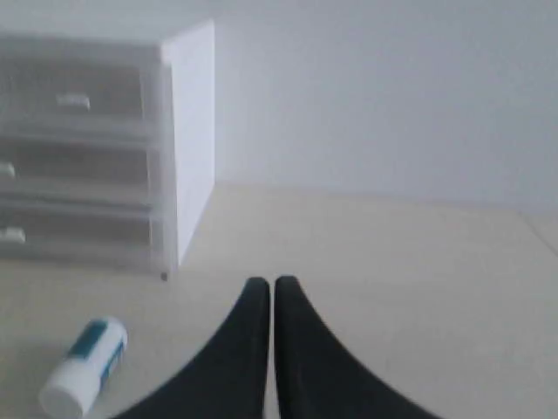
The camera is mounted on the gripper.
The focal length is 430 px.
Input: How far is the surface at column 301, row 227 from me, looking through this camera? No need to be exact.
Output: 0.60 m
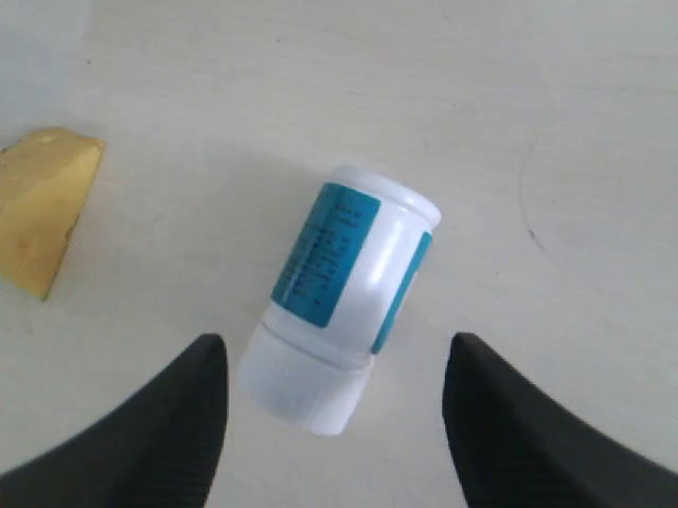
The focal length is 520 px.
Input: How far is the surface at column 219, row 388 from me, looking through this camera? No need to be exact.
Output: 0.11 m
